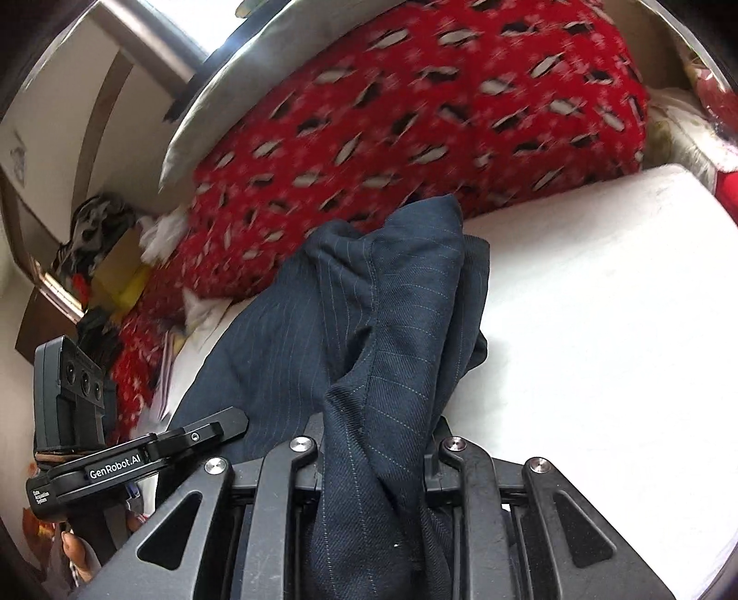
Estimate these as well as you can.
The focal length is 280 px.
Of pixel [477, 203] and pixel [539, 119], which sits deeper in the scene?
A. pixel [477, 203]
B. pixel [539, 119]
A
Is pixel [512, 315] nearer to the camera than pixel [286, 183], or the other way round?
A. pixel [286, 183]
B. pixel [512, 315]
B
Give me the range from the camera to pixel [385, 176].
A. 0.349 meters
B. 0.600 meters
A
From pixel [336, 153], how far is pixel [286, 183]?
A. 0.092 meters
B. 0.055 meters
A
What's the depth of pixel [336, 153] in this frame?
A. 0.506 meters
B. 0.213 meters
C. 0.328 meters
C
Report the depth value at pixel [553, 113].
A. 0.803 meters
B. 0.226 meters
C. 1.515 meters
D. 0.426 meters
B
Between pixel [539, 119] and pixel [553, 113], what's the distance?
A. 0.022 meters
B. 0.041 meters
A
